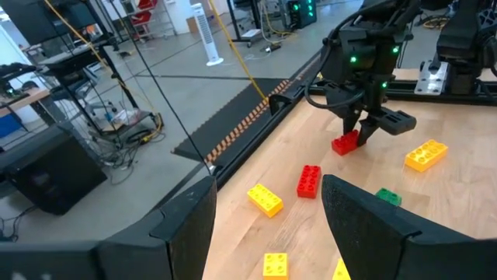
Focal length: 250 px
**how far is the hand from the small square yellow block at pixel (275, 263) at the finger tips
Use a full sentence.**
The Euclidean distance from the gripper fingertips to the small square yellow block at pixel (275, 263) is 290 millimeters.

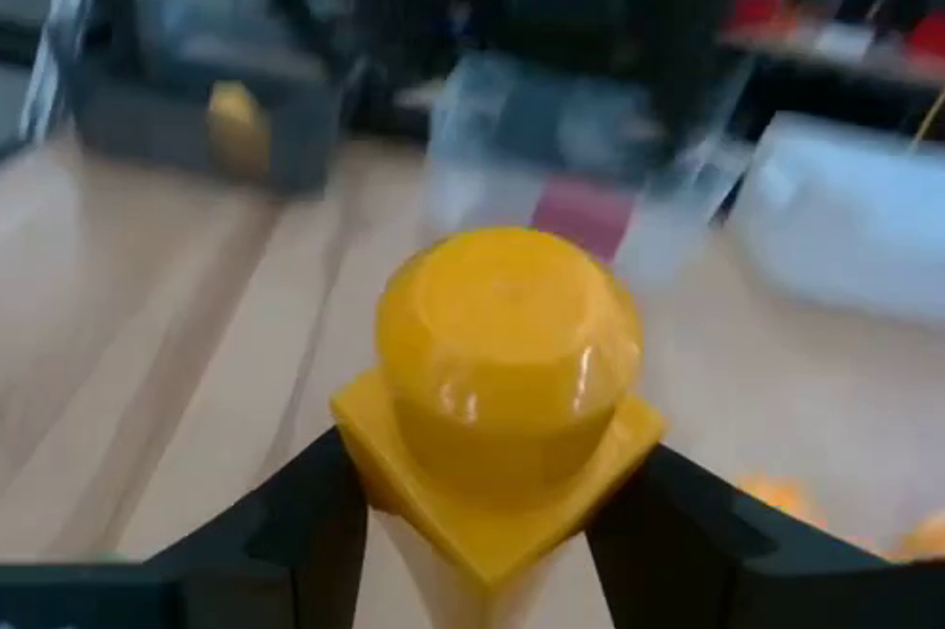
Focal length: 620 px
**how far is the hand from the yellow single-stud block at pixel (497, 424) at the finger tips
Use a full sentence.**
The Euclidean distance from the gripper fingertips to the yellow single-stud block at pixel (497, 424) is 45 millimeters.

